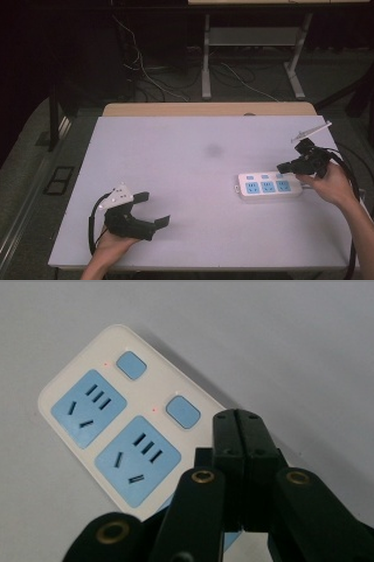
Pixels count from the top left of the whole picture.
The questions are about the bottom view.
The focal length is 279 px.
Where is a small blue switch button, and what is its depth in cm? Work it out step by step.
Position in the image: (182, 411)
Edges: (174, 419), (191, 403)
Size in pixels = √((191 − 174)² + (419 − 403)²) = 23 px
Real size ≈ 1.2 cm
Distance = focal length × real size / size in pixels = 279 × 1.2 / 23 = 14.6 cm
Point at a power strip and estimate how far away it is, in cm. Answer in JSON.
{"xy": [118, 430], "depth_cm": 14.4}
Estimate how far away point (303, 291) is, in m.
0.182
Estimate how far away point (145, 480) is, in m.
0.134
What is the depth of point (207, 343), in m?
0.183
